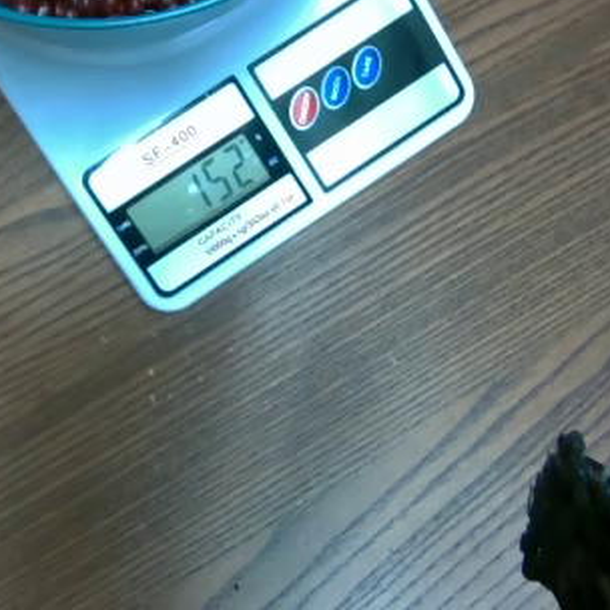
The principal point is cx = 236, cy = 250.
The camera defines the axes x right, y down, z forward. What's the position of the display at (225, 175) relative to it in cm?
[-0.4, -2.9, 24.7]
